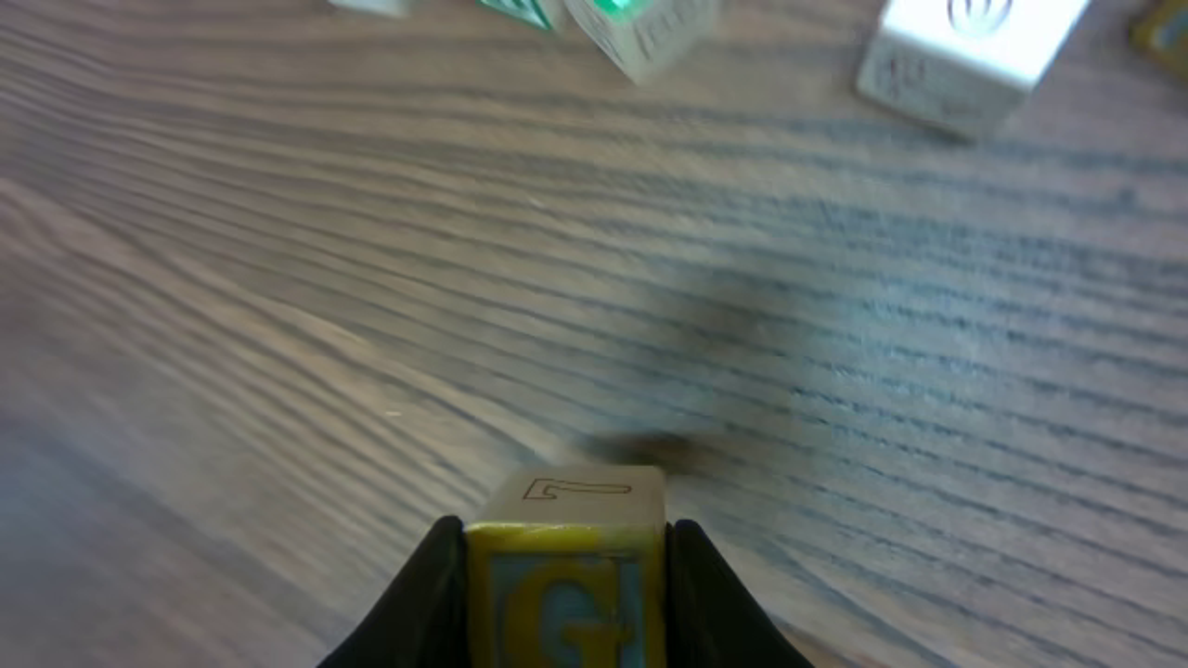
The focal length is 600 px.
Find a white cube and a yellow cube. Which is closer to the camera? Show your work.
White cube: pixel (962, 52), depth ≈ 11.3 cm
Yellow cube: pixel (567, 531), depth ≈ 8.1 cm
Comparison: 8.1 < 11.3
Closer: yellow cube
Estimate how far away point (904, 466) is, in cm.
13.6
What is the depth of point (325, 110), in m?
0.184
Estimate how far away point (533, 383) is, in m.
0.160
